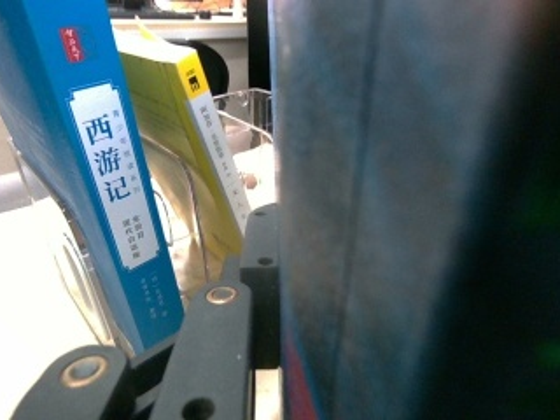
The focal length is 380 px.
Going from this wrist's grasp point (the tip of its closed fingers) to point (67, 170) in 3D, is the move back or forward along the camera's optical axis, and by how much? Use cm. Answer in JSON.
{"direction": "forward", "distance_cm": 4.2}

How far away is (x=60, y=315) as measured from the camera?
314 mm

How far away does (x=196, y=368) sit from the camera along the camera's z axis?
62 mm

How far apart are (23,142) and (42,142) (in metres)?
0.057

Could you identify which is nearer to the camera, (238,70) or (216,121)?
(216,121)

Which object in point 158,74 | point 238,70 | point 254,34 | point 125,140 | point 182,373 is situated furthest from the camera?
point 238,70

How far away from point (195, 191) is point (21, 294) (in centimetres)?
20.3

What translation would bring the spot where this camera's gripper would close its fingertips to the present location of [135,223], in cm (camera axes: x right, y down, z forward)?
(-7.4, -0.2, 5.7)

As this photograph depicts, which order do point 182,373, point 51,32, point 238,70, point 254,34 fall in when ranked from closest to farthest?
point 182,373, point 51,32, point 254,34, point 238,70

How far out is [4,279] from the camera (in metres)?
0.345

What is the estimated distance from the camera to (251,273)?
0.291 feet

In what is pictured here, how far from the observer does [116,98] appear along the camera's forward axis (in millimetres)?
143

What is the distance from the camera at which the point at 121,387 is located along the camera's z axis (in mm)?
61

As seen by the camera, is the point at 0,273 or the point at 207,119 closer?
the point at 207,119

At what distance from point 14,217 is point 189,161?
0.312m

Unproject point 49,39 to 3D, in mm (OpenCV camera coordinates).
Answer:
(-74, -55, 120)

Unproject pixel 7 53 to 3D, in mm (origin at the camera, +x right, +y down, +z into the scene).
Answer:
(-100, -57, 137)

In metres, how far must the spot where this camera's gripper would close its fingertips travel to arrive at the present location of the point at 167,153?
0.176

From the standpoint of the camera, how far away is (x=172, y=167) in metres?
0.269

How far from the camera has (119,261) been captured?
0.173 metres

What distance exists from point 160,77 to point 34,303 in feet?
0.807

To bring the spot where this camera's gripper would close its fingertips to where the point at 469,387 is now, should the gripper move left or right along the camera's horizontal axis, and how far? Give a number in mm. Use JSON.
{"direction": "right", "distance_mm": 18}

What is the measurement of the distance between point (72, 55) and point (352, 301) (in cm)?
12.4

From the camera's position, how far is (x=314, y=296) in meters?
0.070

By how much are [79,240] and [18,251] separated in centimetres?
25.8

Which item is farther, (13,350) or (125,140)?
(13,350)

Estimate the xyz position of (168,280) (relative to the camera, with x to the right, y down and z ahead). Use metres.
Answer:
(-0.058, 0.037, 0.199)
